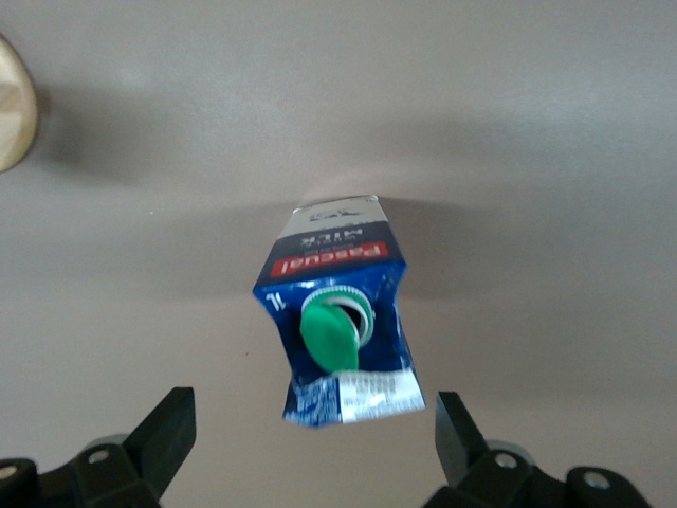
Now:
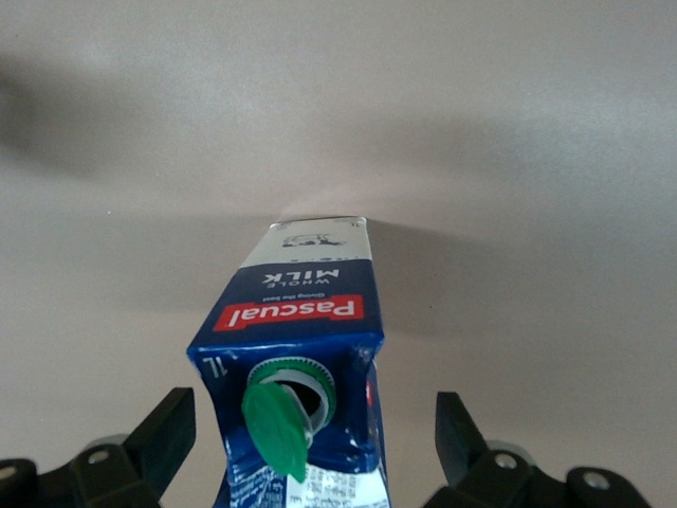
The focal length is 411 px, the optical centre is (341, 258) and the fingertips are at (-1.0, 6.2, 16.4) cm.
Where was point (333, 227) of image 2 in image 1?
[350, 203]
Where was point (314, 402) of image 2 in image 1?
[357, 317]
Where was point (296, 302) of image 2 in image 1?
[332, 251]
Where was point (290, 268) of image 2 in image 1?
[321, 233]
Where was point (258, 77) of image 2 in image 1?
[273, 81]
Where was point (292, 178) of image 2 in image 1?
[309, 167]
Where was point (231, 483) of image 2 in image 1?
[296, 392]
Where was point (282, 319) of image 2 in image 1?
[323, 263]
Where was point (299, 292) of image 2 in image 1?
[333, 245]
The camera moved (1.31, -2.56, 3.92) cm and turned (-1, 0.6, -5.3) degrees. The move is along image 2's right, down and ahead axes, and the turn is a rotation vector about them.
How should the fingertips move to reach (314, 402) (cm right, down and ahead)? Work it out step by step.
In image 1: (357, 317)
Lens distortion: small
With the camera's turn undone = (357, 317) rotated by (1, -0.6, 5.3) degrees = (347, 311)
Disparity in y = 311 − 402 = -91 px
Pixels from centre = 311 − 258 = 53 px
Depth = (focal length × move down − pixels from centre × move ahead) ÷ disparity = (411 × (-2.56) − 53 × 3.92) ÷ (-91) = (-1052.16 − 207.76) ÷ (-91) = -1259.92 ÷ (-91) = 13.8 cm
Right of the camera = (x − centre x) × depth ÷ focal length = (314 − 341) × 13.8 ÷ 411 = -0.9 cm
Down from the camera = (y − centre y) × depth ÷ focal length = (402 − 258) × 13.8 ÷ 411 = 4.8 cm
From the fingertips = (right, down, depth) − fingertips = (-0.9, 4.8, 13.8) − (-1.0, 6.2, 16.4) = (0.1, -1.4, -2.6) cm
Between the fingers? maybe
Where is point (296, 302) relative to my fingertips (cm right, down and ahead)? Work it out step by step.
In image 1: (332, 251)
Lens distortion: small
With the camera's turn undone = (332, 251) rotated by (1, -0.6, 5.3) degrees = (329, 243)
Disparity in y = 243 − 302 = -59 px
Pixels from centre = 243 − 258 = -15 px
Depth = (focal length × move down − pixels from centre × move ahead) ÷ disparity = (411 × (-2.56) − (-15) × 3.92) ÷ (-59) = (-1052.16 − (-58.8)) ÷ (-59) = -993.36 ÷ (-59) = 16.8 cm
Right of the camera = (x − centre x) × depth ÷ focal length = (296 − 341) × 16.8 ÷ 411 = -1.8 cm
Down from the camera = (y − centre y) × depth ÷ focal length = (302 − 258) × 16.8 ÷ 411 = 1.8 cm
From the fingertips = (right, down, depth) − fingertips = (-1.8, 1.8, 16.8) − (-1.0, 6.2, 16.4) = (-0.8, -4.4, 0.4) cm
Between the fingers? no
